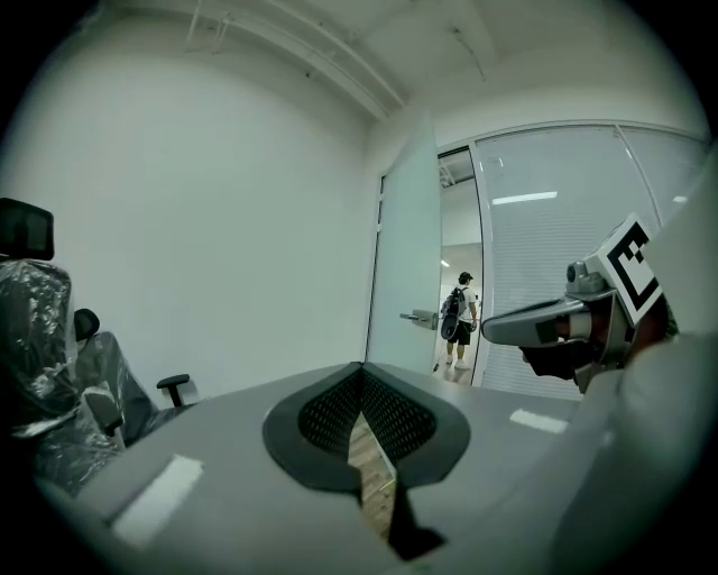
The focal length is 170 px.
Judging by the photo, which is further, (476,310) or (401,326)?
(401,326)

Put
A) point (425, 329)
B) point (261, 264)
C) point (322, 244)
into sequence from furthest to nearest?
point (322, 244)
point (261, 264)
point (425, 329)

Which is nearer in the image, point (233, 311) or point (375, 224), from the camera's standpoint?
point (233, 311)

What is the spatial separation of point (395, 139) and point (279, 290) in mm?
1740

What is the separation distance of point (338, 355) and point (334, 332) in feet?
0.648

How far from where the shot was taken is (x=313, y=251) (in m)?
1.197

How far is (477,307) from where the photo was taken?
854mm

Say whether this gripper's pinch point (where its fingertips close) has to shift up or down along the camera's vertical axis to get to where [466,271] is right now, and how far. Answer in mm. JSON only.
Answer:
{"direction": "up", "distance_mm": 140}

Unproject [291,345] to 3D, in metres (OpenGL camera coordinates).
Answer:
(-0.470, -0.410, -1.075)

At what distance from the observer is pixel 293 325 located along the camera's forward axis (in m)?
1.090

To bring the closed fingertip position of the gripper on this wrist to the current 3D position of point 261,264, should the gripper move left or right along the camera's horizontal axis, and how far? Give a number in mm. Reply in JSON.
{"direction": "left", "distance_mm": 612}

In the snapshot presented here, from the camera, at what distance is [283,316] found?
1.047m

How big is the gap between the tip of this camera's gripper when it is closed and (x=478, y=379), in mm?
1024

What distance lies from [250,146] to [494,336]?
1484 mm

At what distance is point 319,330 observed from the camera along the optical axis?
47.92 inches

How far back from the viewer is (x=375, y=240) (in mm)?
1420

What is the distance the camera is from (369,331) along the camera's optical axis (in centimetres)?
137.8

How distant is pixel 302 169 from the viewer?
3.646 feet

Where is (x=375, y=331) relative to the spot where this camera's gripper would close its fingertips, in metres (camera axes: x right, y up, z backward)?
(0.118, -0.324, -1.231)

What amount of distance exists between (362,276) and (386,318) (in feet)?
1.371

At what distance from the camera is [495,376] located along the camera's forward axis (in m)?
0.706

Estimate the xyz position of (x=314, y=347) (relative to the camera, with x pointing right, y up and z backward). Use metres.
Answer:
(-0.334, -0.461, -1.189)

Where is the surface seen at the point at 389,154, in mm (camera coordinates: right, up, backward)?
(290, 1269, -1382)

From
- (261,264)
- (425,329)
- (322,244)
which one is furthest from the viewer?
(322,244)

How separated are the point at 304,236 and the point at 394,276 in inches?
28.51

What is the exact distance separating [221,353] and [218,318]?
20.6 cm

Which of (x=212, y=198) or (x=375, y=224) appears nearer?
(x=212, y=198)
